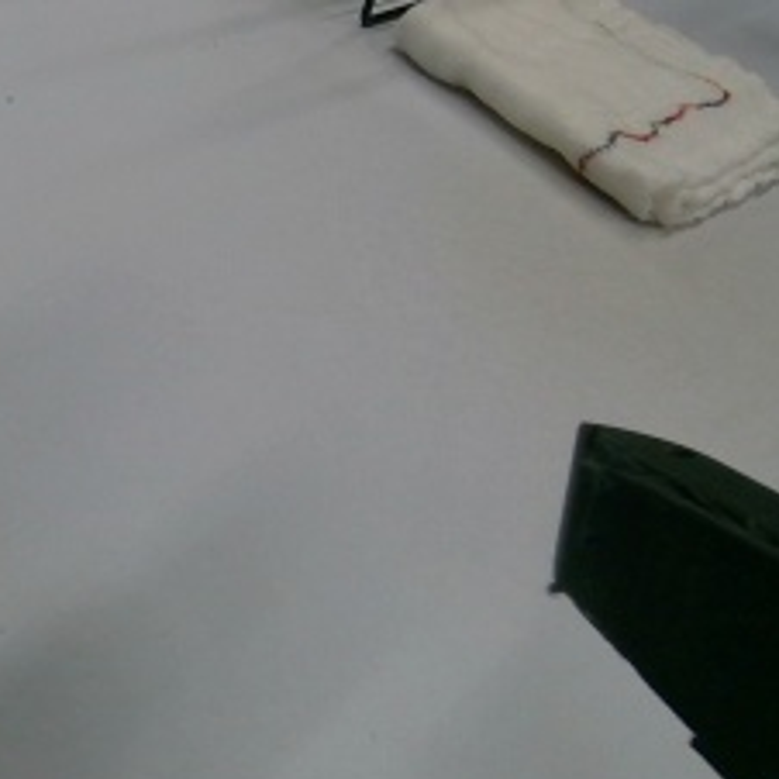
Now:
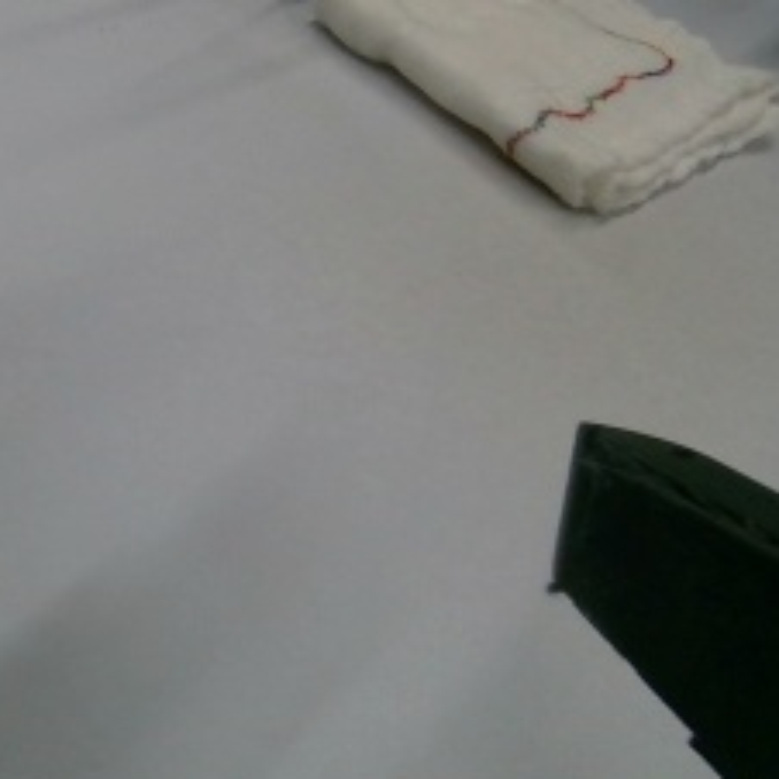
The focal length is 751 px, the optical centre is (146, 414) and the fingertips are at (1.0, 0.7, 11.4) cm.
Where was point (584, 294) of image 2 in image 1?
[653, 297]
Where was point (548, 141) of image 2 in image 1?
[618, 158]
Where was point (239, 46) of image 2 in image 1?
[326, 67]
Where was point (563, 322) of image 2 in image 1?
[634, 320]
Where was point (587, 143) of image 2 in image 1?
[654, 161]
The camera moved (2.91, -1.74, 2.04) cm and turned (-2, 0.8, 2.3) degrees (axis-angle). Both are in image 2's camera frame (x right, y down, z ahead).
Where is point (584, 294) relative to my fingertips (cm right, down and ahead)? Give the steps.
Same point in image 1: (653, 297)
Lens distortion: small
Without the rotation = (653, 297) rotated by (2, -0.8, -2.3) degrees = (636, 251)
Parallax in x = 636 - 584 = 52 px
Pixels from centre = 636 - 146 = 490 px
Depth = (focal length · move right - pixels from centre · move ahead) / parallax = (751 · 2.91 - 490 · 2.04) / 52 = (2185.41 - 999.6) / 52 = 1185.81 / 52 = 22.8 cm
Right of the camera = (x - centre x) · depth / focal length = (584 - 146) · 22.8 / 751 = 13.3 cm
Down from the camera = (y - centre y) · depth / focal length = (294 - 414) · 22.8 / 751 = -3.6 cm
Offset = (right, down, depth) - fingertips = (13.3, -3.6, 22.8) - (1.0, 0.7, 11.4) = (12.3, -4.3, 11.4) cm
Is that point where the fingertips would close? no
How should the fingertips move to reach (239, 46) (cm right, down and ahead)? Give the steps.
Same point in image 1: (326, 67)
Lens distortion: small
Without the rotation = (326, 67) rotated by (2, -0.8, -2.3) degrees = (303, 29)
Parallax in x = 303 - 239 = 64 px
Pixels from centre = 303 - 146 = 157 px
Depth = (focal length · move right - pixels from centre · move ahead) / parallax = (751 · 2.91 - 157 · 2.04) / 64 = (2185.41 - 320.28) / 64 = 1865.13 / 64 = 29.1 cm
Right of the camera = (x - centre x) · depth / focal length = (239 - 146) · 29.1 / 751 = 3.6 cm
Down from the camera = (y - centre y) · depth / focal length = (46 - 414) · 29.1 / 751 = -14.3 cm
Offset = (right, down, depth) - fingertips = (3.6, -14.3, 29.1) - (1.0, 0.7, 11.4) = (2.6, -15.0, 17.7) cm
Is that point where the fingertips would close? no
